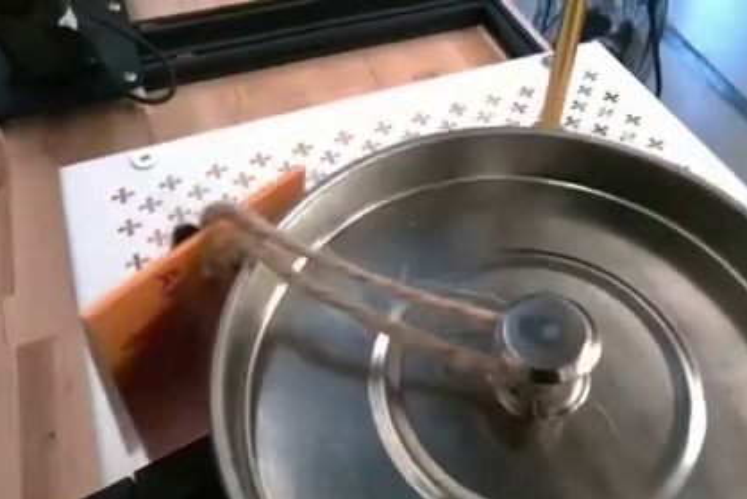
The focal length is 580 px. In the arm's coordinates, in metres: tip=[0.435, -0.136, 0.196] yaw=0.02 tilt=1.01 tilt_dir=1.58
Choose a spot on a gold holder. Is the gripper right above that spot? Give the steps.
Gold holder: at (562, 68)
Spot straight below the gripper: (515, 419)
Error right in the picture ~ 0.017 m
Error up in the picture ~ 0.103 m
Picture right, in the arm's axes = (cos(yaw), sin(yaw)) = (cos(0.02), sin(0.02)) = (1.000, 0.020)
Picture up, in the arm's axes = (-sin(yaw), cos(yaw)) = (-0.020, 1.000)
Move = error right * picture right + error up * picture up = 0.017 * (1.000, 0.020) + 0.103 * (-0.020, 1.000) = (0.015, 0.103) m
Goal = tip + move = (0.435, -0.136) + (0.015, 0.103) = (0.450, -0.033) m
Distance to move = sqrt(0.015**2 + 0.103**2) = 0.104 m
Lined up (within 0.02 m)? 0.104 >= 0.02, so no
